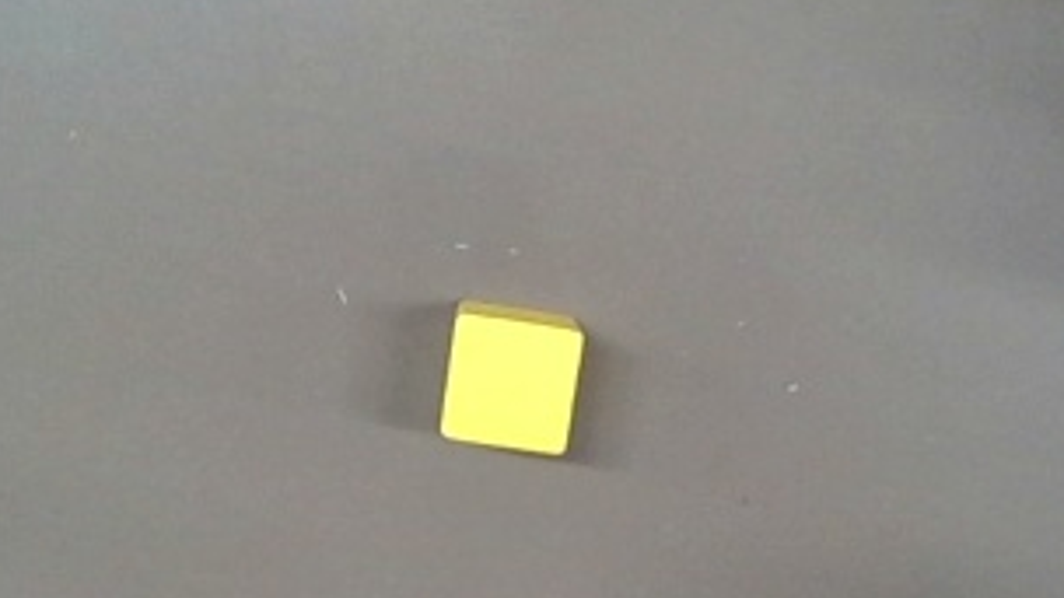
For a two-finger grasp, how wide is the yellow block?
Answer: Maybe 5.0 cm.
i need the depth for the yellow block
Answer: Roughly 51.9 cm.
